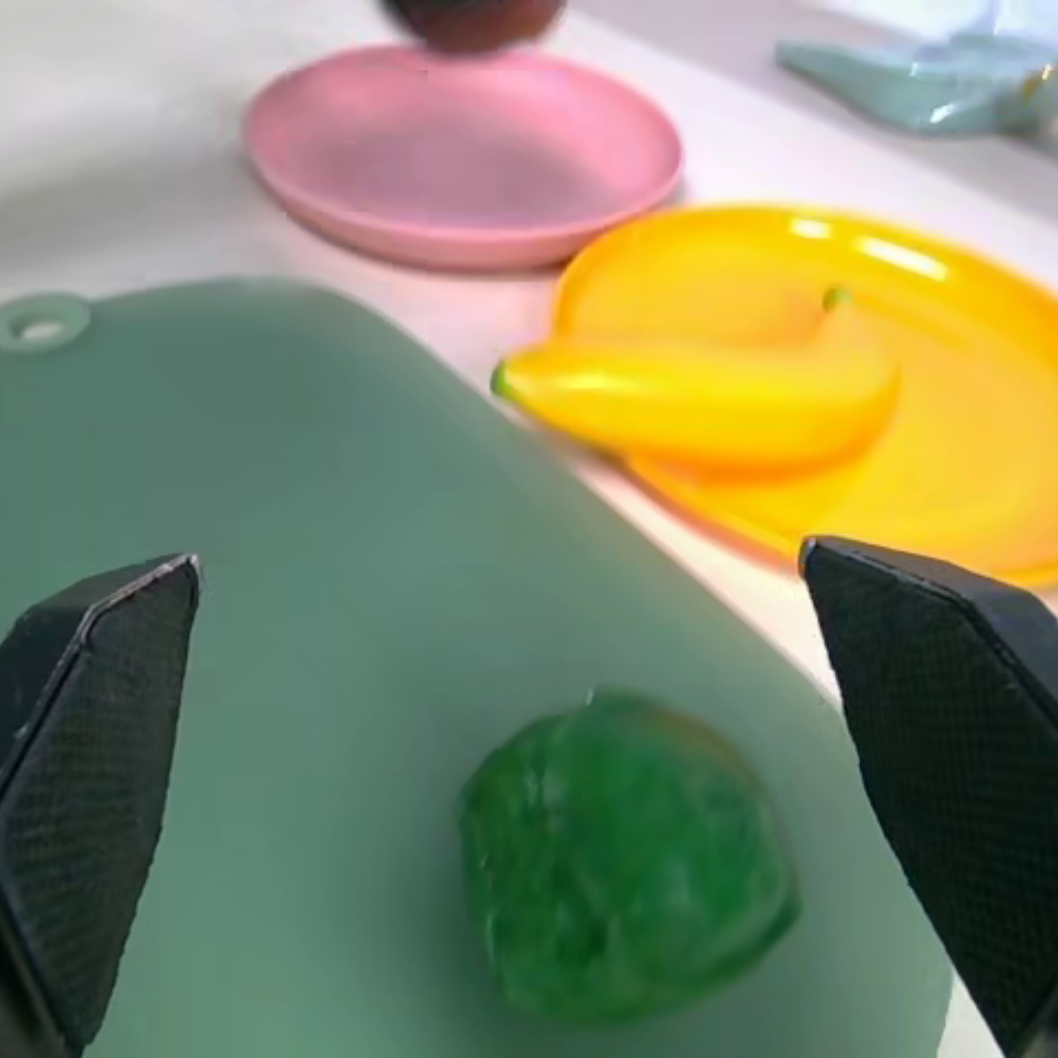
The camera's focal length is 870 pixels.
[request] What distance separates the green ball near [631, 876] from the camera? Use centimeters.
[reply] 12.9 cm
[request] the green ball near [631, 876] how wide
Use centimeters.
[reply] 5.3 cm
